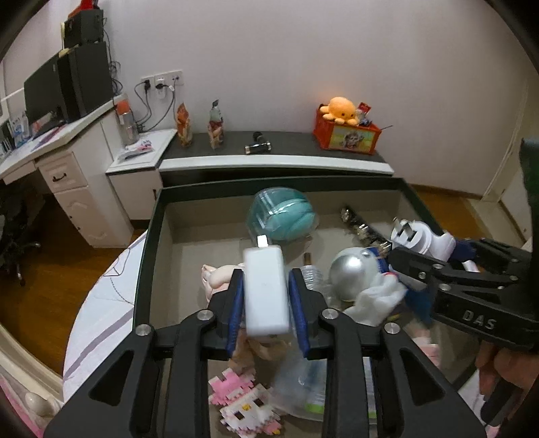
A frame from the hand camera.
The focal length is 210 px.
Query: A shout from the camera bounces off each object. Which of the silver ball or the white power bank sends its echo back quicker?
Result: the white power bank
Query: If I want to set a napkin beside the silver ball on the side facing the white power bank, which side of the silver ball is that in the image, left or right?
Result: left
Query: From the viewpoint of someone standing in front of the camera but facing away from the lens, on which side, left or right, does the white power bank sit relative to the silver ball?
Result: left
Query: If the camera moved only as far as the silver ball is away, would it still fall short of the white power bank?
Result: no
